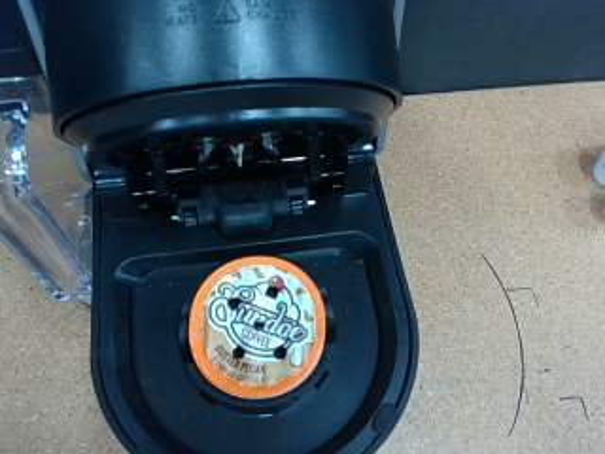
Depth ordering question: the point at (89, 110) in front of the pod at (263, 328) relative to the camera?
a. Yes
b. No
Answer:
a.
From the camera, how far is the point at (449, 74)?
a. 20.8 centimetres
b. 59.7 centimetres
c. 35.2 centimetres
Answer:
b.
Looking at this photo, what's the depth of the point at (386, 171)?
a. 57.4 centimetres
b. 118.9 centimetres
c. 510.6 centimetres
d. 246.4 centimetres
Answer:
a.
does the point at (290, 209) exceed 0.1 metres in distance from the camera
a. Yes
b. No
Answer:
a.
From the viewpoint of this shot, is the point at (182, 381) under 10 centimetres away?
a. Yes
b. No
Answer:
b.
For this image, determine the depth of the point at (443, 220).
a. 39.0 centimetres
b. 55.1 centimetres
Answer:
b.
